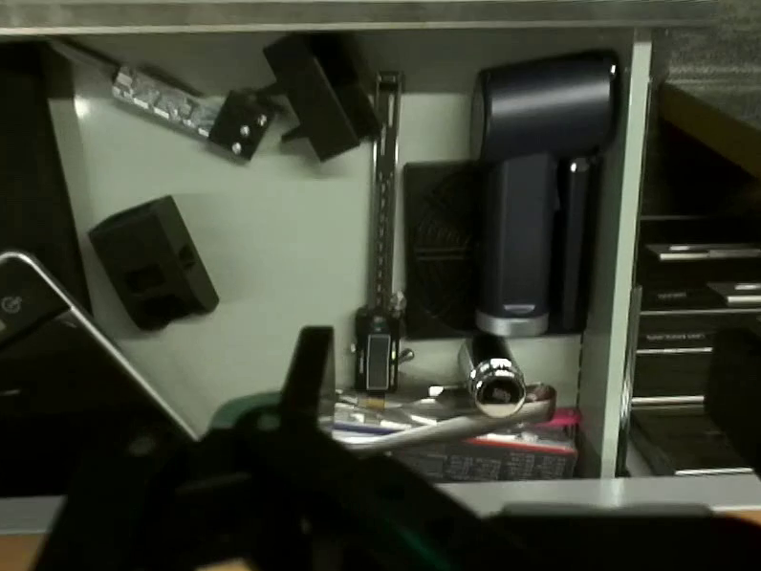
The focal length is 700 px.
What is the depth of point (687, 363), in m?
0.60
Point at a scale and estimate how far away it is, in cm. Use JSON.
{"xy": [15, 364], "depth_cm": 45.5}
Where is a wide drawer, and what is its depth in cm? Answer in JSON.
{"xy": [351, 13], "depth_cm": 37.2}
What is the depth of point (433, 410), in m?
0.49
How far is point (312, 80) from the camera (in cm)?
41.0
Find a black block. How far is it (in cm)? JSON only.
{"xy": [152, 262], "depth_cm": 43.2}
